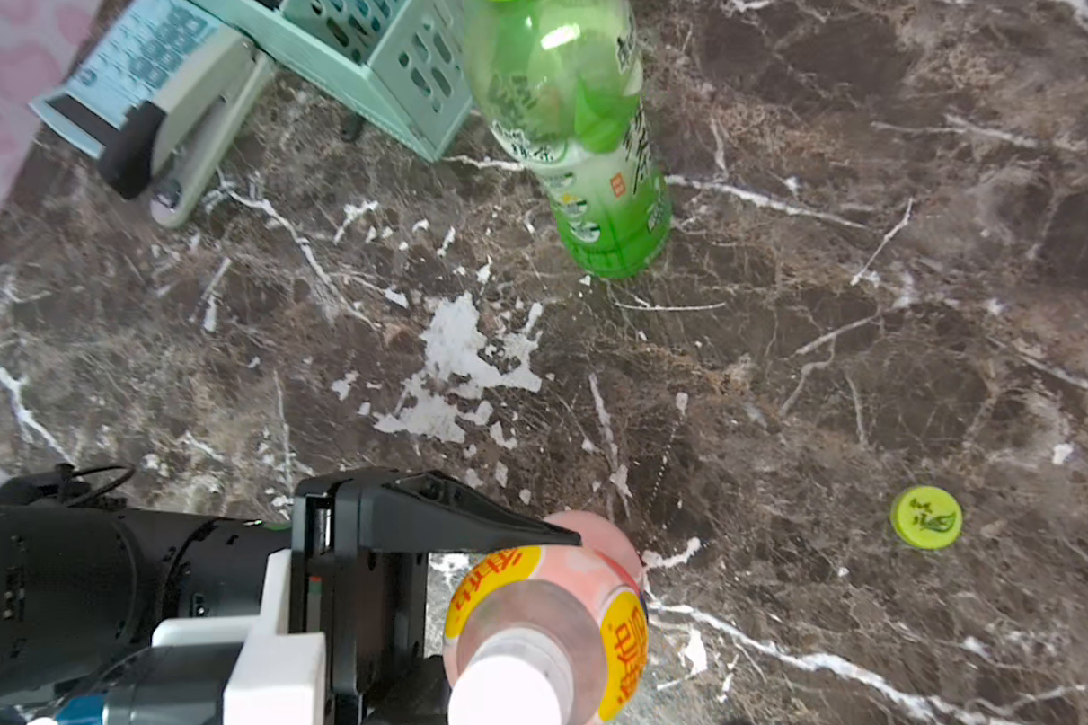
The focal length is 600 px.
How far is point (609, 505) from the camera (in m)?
0.367
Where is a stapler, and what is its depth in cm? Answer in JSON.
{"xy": [153, 107], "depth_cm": 44.6}
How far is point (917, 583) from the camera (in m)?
0.317
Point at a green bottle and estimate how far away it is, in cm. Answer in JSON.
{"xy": [548, 50], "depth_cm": 20.8}
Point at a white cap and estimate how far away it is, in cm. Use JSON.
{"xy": [512, 698], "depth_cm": 15.1}
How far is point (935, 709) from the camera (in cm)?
30.7
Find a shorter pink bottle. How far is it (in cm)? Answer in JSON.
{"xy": [548, 616], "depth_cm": 18.5}
